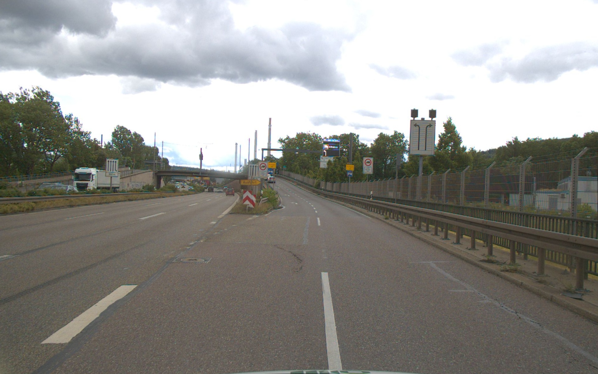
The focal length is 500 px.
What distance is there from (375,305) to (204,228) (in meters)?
12.9

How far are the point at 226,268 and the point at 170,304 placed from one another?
9.75 ft

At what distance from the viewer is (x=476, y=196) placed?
15971 mm

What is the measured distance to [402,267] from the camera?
998cm

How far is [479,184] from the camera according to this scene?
15.6 meters

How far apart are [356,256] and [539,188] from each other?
4.42m

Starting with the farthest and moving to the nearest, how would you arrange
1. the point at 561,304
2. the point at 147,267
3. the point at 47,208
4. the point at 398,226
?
the point at 47,208 > the point at 398,226 > the point at 147,267 > the point at 561,304

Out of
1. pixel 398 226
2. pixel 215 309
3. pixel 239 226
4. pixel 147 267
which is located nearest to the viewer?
pixel 215 309

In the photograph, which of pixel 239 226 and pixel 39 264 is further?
pixel 239 226

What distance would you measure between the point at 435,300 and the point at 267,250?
6032mm

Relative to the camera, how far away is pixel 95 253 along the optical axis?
11392 mm

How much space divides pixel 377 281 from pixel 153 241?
25.7ft

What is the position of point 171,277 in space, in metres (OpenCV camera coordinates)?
(-2.22, 1.49, 8.39)

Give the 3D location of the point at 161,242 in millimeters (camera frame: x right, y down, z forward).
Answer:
(-3909, 1536, 13776)

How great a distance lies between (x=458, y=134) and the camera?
90.8ft

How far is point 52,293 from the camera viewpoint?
708 centimetres

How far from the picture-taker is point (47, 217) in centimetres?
2481

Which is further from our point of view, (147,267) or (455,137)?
(455,137)

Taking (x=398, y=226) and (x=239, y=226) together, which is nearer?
(x=239, y=226)

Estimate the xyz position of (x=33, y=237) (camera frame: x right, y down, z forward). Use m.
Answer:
(-8.17, 1.54, 15.21)

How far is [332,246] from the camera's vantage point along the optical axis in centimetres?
1332

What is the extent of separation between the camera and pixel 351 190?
188 ft

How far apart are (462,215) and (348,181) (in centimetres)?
5263
